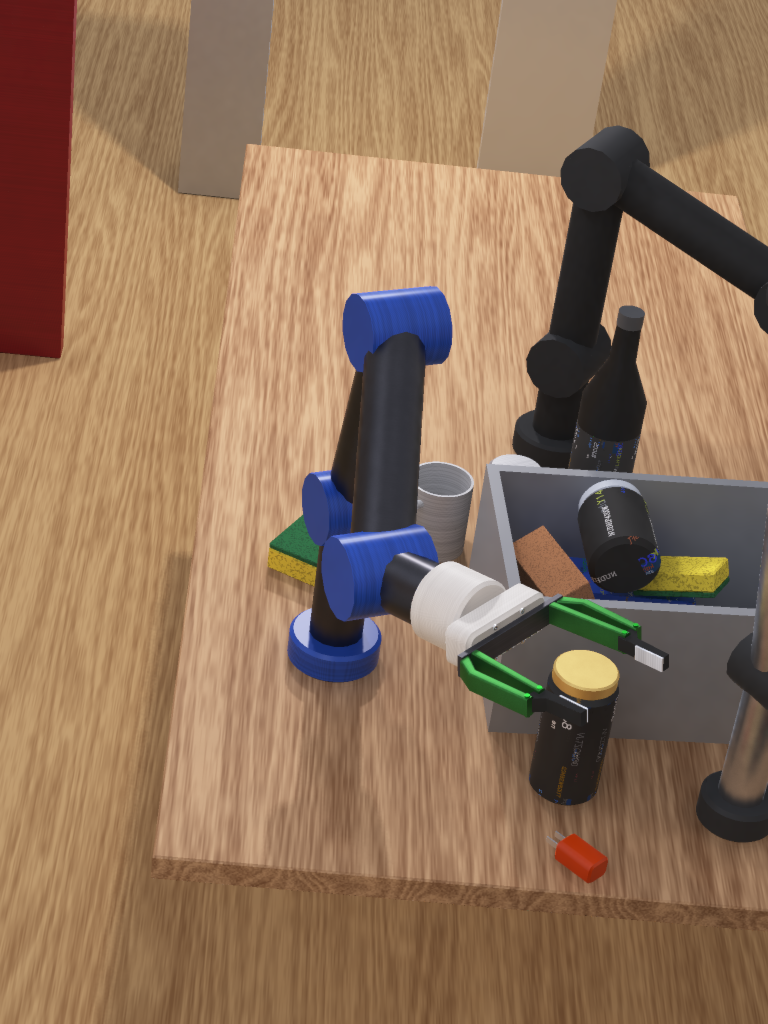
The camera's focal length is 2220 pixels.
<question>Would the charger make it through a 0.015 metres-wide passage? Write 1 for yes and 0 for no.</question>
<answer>0</answer>
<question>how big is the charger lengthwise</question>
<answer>about 0.05 metres</answer>
